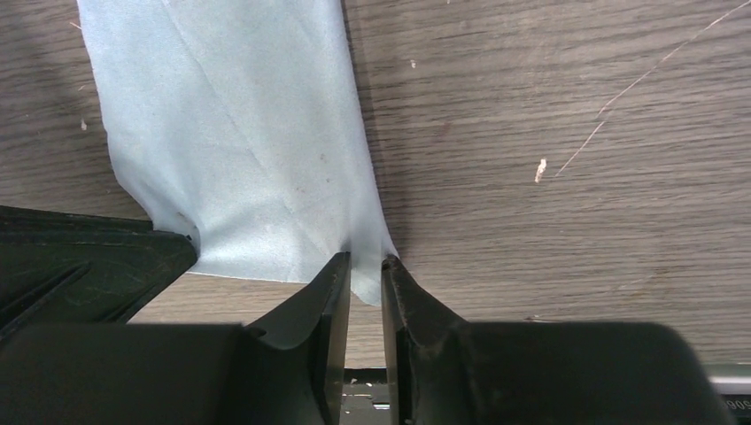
| required lateral move for the cloth @ (x=238, y=134) | left |
| the cloth @ (x=238, y=134) ahead of fingertips along the gripper's axis | 2.2 cm |
